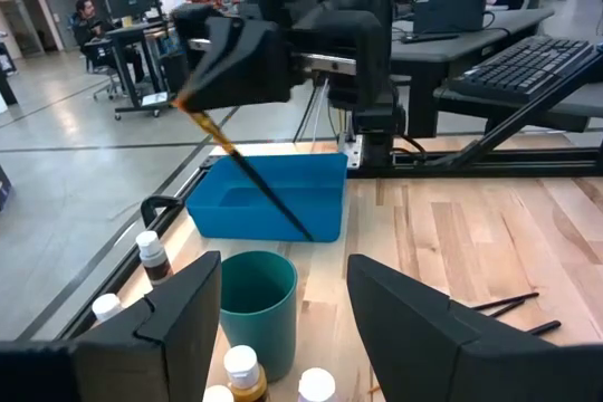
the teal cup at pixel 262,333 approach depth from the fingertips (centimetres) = 16.8
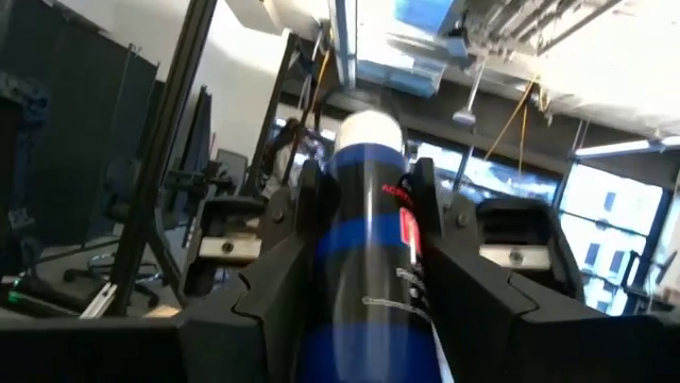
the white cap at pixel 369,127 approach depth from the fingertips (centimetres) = 2.0
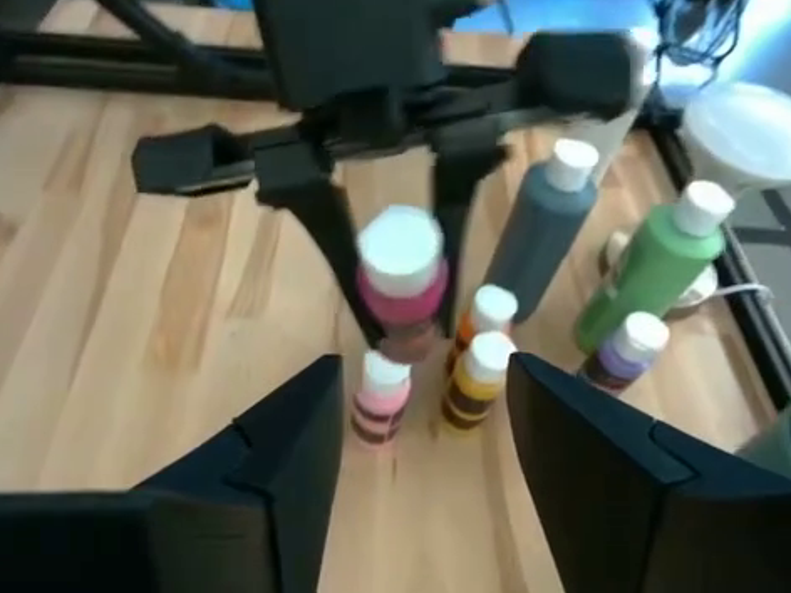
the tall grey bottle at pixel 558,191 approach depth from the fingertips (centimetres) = 25.1
